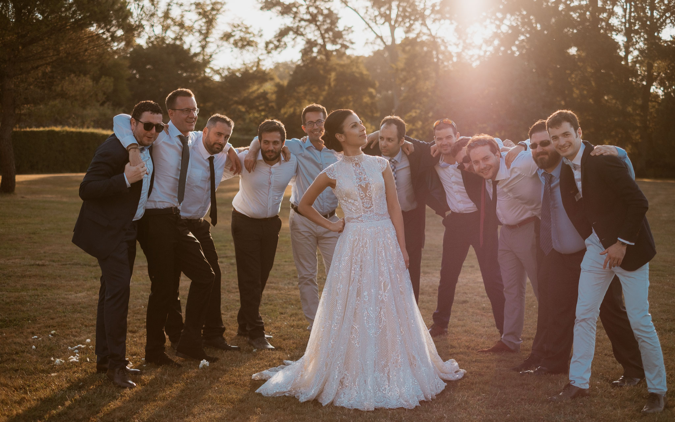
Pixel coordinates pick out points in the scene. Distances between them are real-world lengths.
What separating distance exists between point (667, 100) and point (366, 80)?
60.9ft

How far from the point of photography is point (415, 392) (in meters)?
4.40

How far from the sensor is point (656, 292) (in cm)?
860

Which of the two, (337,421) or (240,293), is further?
(240,293)

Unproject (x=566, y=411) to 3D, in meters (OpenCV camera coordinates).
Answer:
(1.80, 1.58, 4.23)

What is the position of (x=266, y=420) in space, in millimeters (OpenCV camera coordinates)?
(-551, 1621, 4148)

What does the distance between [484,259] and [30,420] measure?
4.78m

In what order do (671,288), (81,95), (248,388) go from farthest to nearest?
(81,95) > (671,288) > (248,388)

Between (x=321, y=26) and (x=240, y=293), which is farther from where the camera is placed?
(x=321, y=26)

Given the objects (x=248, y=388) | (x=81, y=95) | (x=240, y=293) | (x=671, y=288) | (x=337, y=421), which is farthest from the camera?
(x=81, y=95)

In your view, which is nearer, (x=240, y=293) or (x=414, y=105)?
(x=240, y=293)

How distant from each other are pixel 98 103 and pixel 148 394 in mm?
36804

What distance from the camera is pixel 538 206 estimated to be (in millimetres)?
5559

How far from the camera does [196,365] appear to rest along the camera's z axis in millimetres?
5426

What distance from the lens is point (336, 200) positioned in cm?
667

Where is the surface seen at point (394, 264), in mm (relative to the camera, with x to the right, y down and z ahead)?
(500, 471, 4727)

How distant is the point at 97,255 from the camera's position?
4.75 metres

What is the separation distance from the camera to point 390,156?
21.1ft

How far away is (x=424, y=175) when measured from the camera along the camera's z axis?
21.4ft

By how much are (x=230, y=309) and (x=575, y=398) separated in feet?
16.1

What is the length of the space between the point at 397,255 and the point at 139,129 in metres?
2.57

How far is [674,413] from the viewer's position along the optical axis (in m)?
4.17

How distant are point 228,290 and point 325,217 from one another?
122 inches
